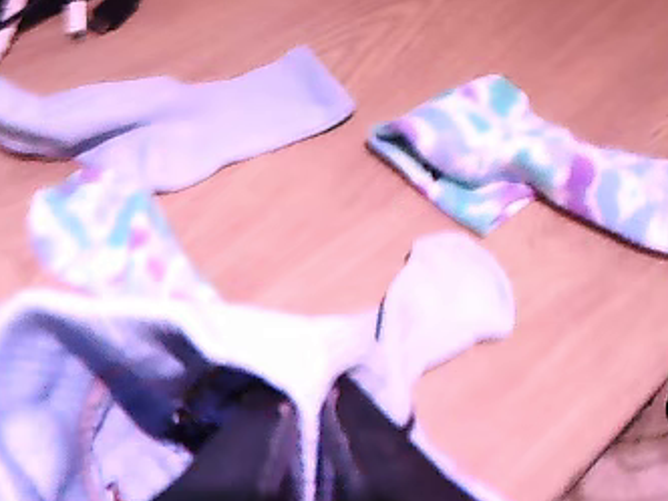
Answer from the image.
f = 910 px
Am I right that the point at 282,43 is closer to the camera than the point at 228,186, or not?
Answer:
No
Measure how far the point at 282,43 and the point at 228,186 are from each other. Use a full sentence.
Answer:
The estimated distance from the point at 228,186 to the point at 282,43 is 0.131 m.
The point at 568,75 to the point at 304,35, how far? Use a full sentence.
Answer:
The distance of the point at 568,75 from the point at 304,35 is about 0.168 m.
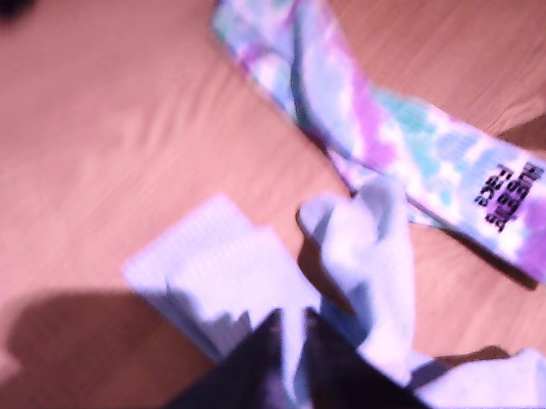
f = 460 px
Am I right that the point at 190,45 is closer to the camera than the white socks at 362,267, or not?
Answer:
No
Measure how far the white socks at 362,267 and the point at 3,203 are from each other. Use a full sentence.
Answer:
The estimated distance from the point at 3,203 to the white socks at 362,267 is 0.209 m.
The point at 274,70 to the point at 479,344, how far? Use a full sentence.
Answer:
The distance of the point at 274,70 from the point at 479,344 is about 0.229 m.
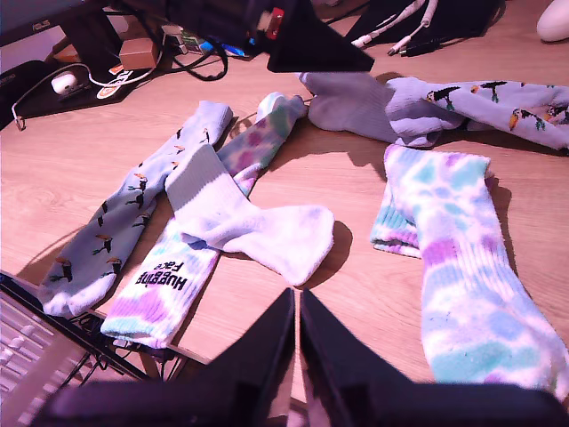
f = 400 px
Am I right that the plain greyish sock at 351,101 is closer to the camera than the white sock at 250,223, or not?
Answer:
No
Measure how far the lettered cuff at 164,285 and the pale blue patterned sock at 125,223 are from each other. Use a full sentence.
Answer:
The estimated distance from the pale blue patterned sock at 125,223 to the lettered cuff at 164,285 is 0.114 m.
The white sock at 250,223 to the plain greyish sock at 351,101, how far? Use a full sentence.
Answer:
The distance of the white sock at 250,223 from the plain greyish sock at 351,101 is about 0.186 m.
